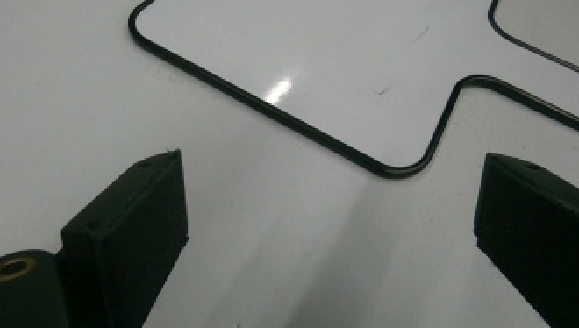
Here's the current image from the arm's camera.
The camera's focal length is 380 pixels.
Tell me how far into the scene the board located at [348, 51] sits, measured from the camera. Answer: Somewhere near 7.6in.
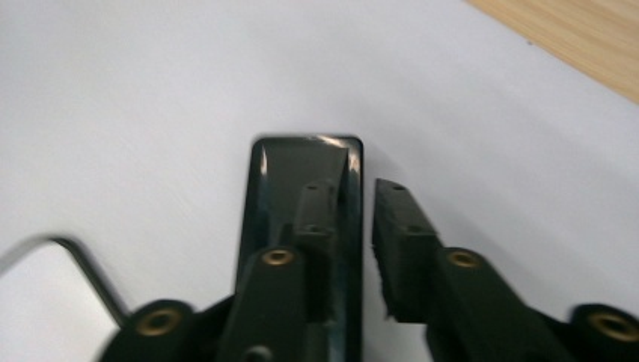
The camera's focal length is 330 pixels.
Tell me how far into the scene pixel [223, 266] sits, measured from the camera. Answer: Somewhere near 6.0in.
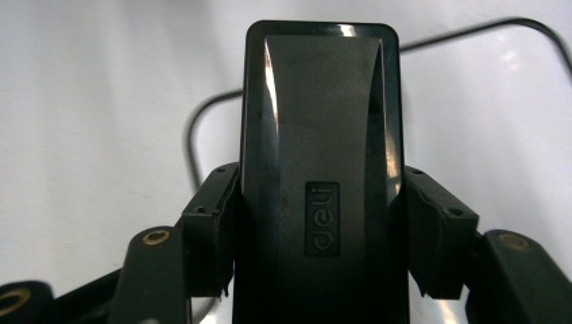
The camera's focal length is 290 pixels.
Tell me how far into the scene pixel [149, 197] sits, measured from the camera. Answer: Somewhere near 4.7in.
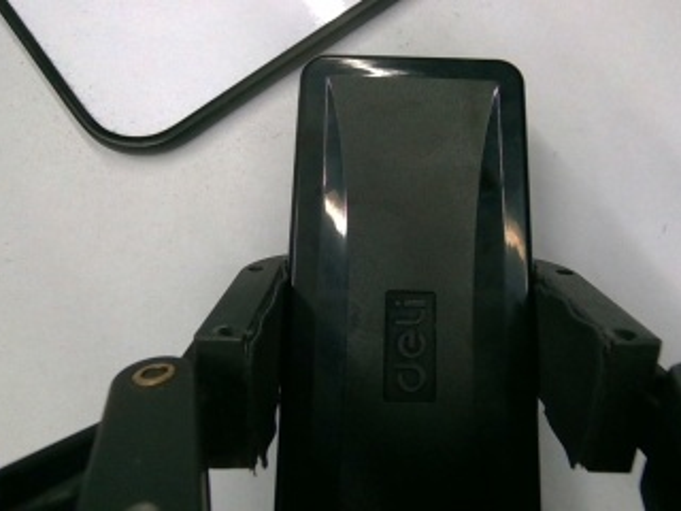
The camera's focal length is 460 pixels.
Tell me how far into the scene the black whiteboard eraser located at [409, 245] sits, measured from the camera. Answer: Somewhere near 3.1in.
